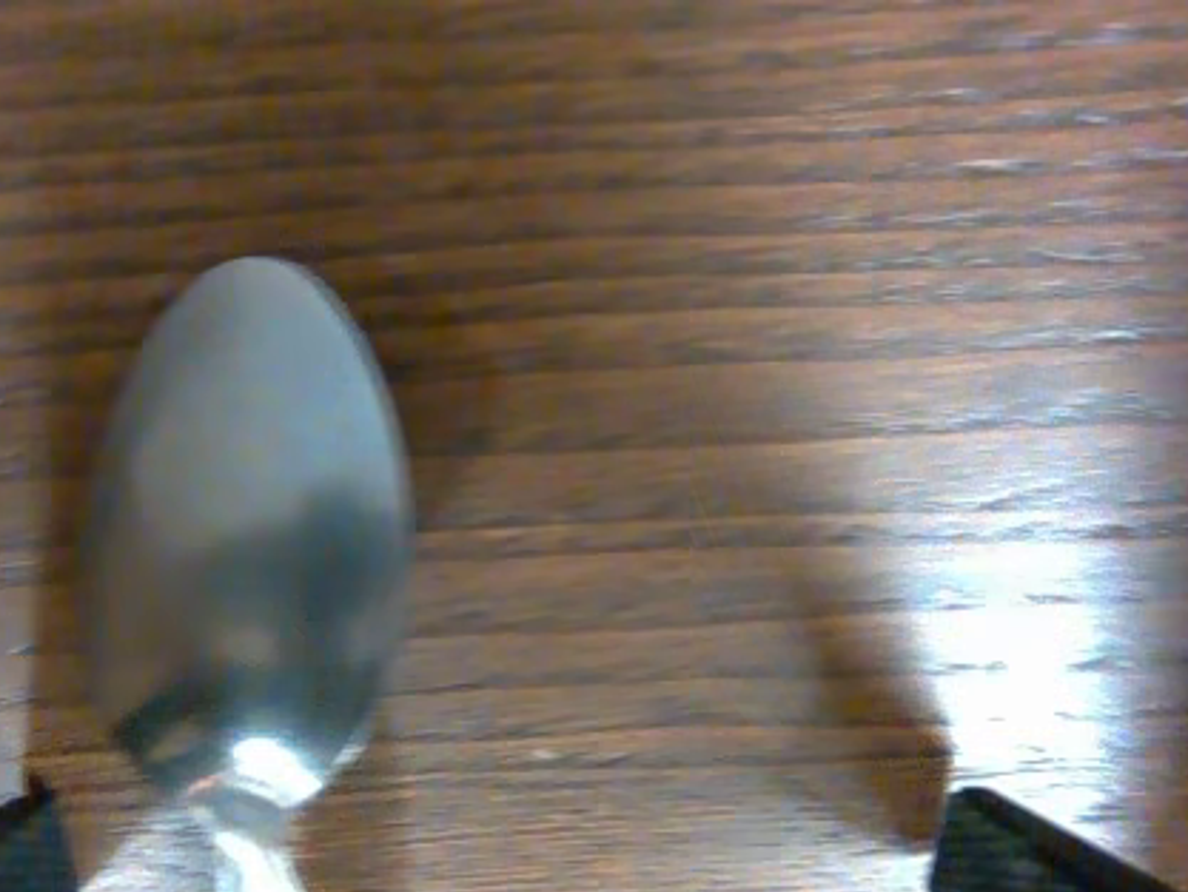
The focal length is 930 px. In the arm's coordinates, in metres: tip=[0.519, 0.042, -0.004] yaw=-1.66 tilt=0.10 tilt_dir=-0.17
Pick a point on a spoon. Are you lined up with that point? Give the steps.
Spoon: at (252, 502)
Where the gripper would land: (502, 824)
Gap right in the image ≈ -0.021 m
Gap up in the image ≈ 0.038 m
Image right, in the arm's axes = (cos(yaw), sin(yaw)) = (cos(-1.66), sin(-1.66)) = (-0.089, -0.996)
Image up, in the arm's axes = (-sin(yaw), cos(yaw)) = (0.996, -0.089)
Move = gap right · image right + gap up · image up = -0.021 · (-0.089, -0.996) + 0.038 · (0.996, -0.089) = (0.040, 0.018) m
New position = tip + move = (0.519, 0.042) + (0.040, 0.018) = (0.559, 0.060) m
Distance to move = √(0.040² + 0.018²) = 0.044 m
Lined up (within 0.02 m)? 0.044 ≥ 0.02, so no
